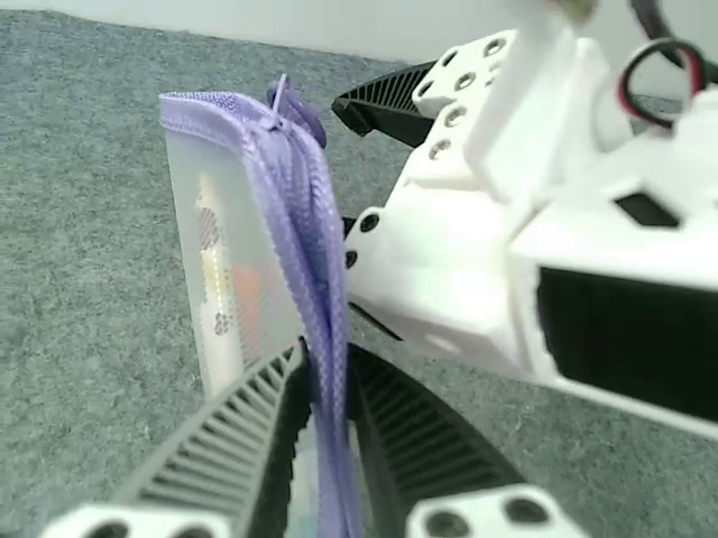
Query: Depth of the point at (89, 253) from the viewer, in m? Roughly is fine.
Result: In this image, the depth of the point at (89, 253) is roughly 0.34 metres.
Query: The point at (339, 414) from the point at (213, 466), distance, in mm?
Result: The distance separating the point at (339, 414) and the point at (213, 466) is roughly 39 millimetres.
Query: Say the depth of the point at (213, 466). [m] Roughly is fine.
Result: Along the camera's viewing axis, the point at (213, 466) is 0.09 metres out.
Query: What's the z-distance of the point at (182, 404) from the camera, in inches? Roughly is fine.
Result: From the lens, the point at (182, 404) is about 12 inches away.
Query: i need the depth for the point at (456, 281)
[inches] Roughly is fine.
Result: Along the camera's viewing axis, the point at (456, 281) is 4 inches out.
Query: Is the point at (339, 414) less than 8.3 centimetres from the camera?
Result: no
